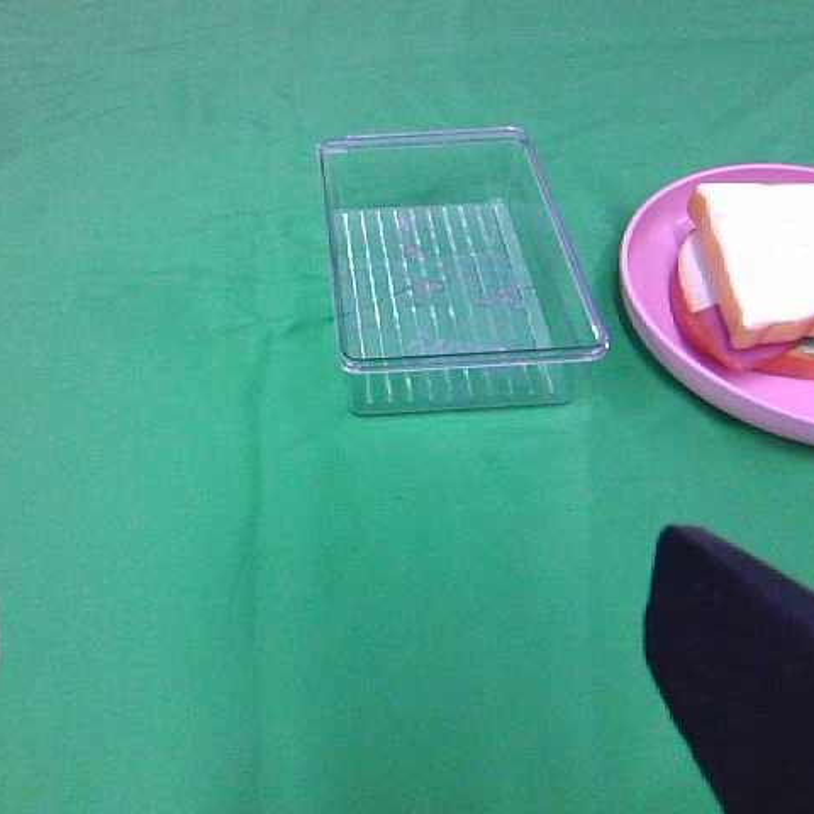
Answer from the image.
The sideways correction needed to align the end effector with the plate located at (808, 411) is 10.2 inches right.
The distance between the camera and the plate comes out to 17.3 inches.
